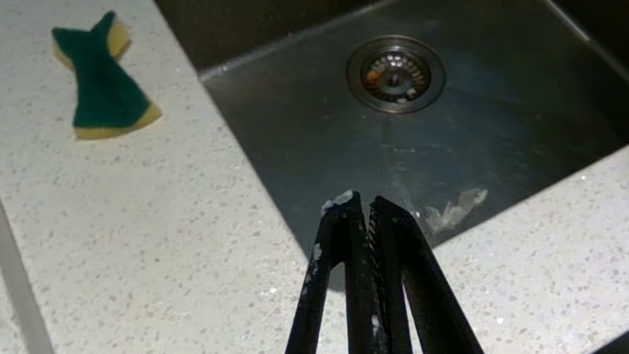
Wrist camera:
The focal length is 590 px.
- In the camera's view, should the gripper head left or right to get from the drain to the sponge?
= left
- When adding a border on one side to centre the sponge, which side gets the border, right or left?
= left
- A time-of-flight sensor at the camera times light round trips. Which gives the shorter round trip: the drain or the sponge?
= the sponge
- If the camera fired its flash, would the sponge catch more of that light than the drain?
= yes
